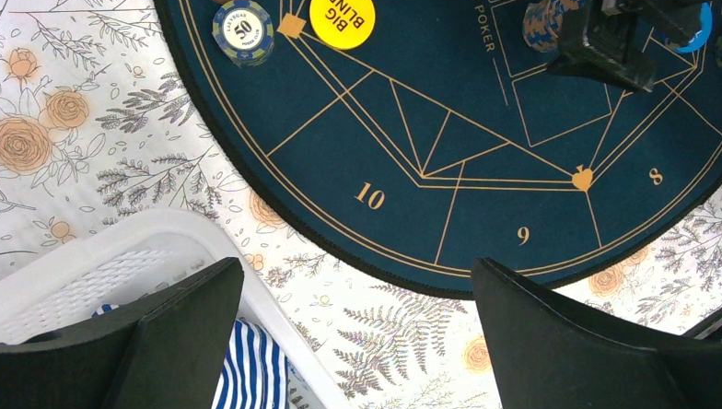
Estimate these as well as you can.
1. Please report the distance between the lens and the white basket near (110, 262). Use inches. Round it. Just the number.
9
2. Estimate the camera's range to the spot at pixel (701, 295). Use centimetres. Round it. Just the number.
41
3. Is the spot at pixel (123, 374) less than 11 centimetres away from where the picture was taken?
Yes.
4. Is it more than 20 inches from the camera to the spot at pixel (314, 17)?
No.
